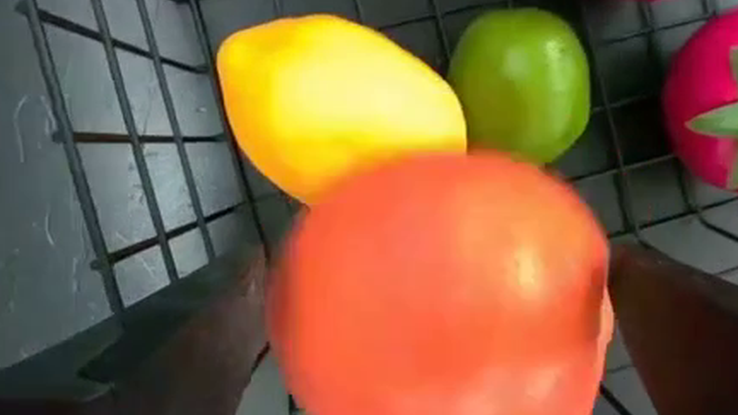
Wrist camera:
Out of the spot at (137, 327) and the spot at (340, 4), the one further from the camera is the spot at (340, 4).
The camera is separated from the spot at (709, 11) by 22.5 cm.
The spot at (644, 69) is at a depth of 22.5 cm.
